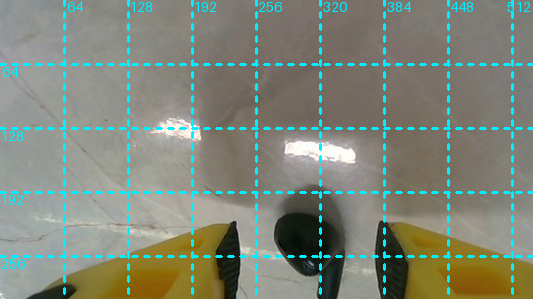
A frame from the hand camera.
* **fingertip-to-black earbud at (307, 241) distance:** 0.1 centimeters
